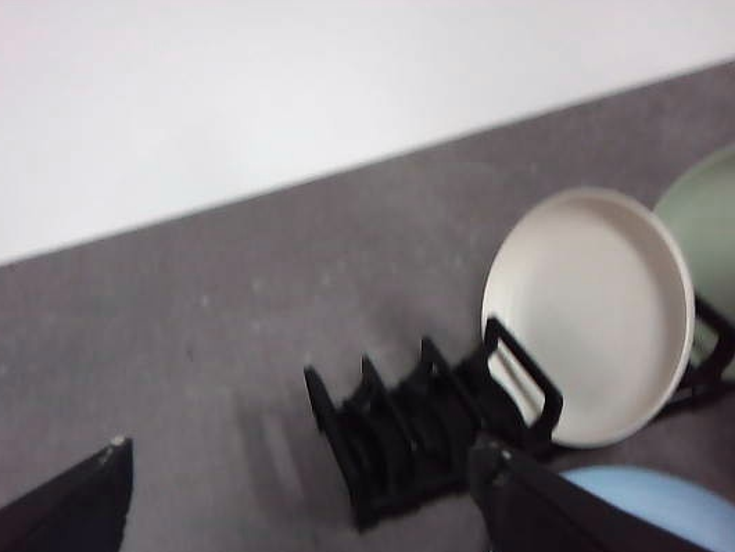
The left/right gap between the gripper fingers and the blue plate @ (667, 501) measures 27.3 cm right.
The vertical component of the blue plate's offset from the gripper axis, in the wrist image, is 21.5 cm down.
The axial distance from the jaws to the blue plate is 28.4 cm.
